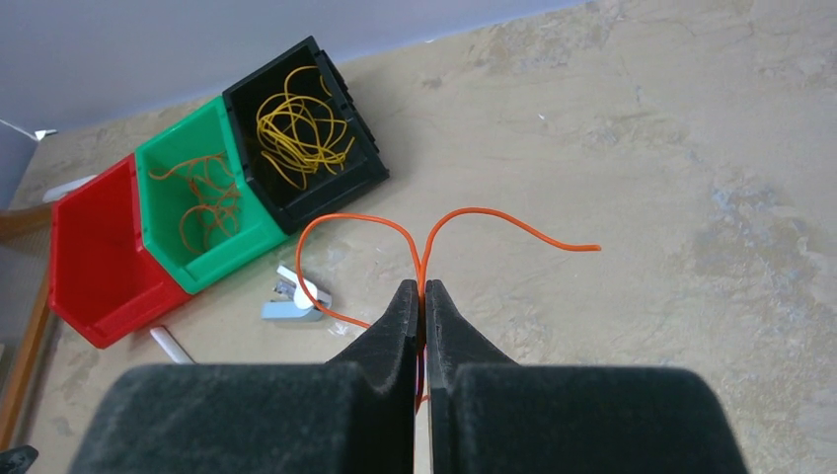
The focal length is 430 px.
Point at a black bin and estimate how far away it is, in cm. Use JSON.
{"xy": [294, 206], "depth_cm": 42.2}
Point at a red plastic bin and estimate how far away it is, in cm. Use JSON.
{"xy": [114, 290], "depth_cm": 49.6}
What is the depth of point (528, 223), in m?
0.385
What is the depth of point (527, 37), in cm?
47.0
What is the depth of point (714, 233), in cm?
33.3
